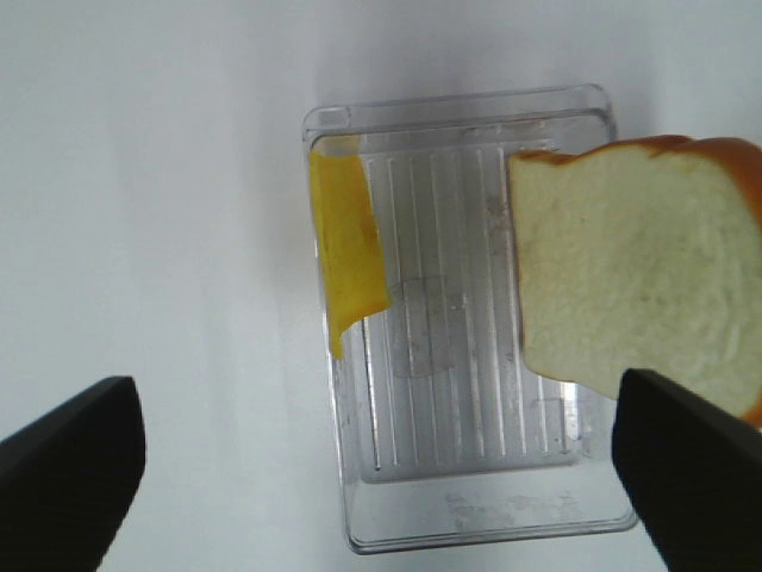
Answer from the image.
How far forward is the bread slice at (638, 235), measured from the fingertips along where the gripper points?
Looks like 4.0 in.
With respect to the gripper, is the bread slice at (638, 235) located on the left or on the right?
Right, I think.
